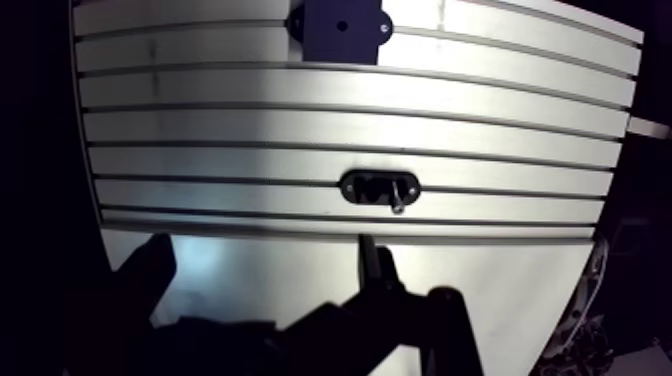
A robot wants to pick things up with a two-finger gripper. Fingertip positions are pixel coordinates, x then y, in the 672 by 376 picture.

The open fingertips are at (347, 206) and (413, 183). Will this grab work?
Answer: Yes

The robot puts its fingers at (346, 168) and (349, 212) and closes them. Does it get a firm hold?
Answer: No

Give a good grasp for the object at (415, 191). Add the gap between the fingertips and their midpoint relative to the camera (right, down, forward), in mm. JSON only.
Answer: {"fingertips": [[383, 219], [387, 174]], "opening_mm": 62, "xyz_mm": [66, -1, 475]}

